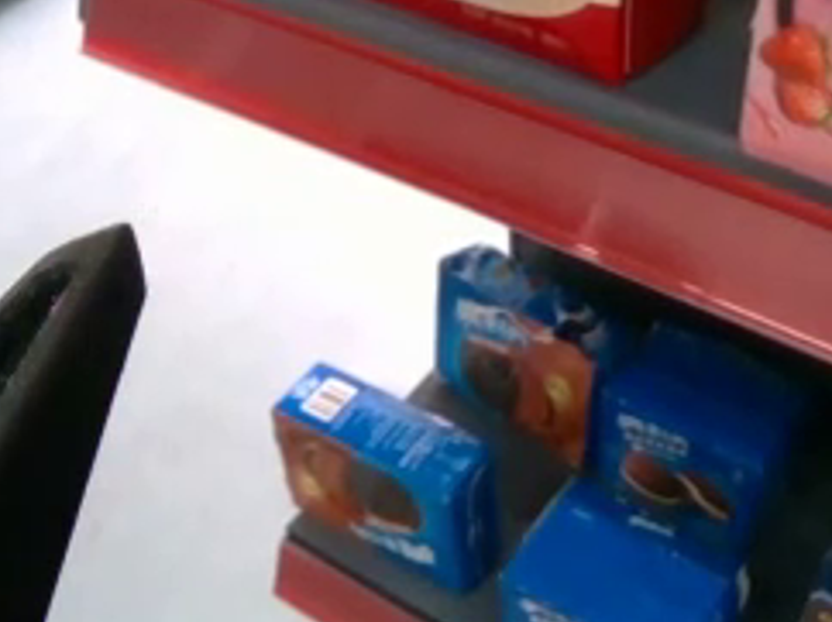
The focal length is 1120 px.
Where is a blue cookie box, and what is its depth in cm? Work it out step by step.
Location: (699, 410)
Opposite edges: (604, 392), (779, 479)
Span in pixels = sqrt((779 - 604)^2 + (479 - 392)^2) = 195 px
Physical span ≈ 11.2 cm
Depth = focal length * physical span / span in pixels = 1120 * 11.2 / 195 = 64.3 cm
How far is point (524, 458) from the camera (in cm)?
71.9
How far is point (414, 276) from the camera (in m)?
1.553
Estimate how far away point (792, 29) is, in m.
0.276
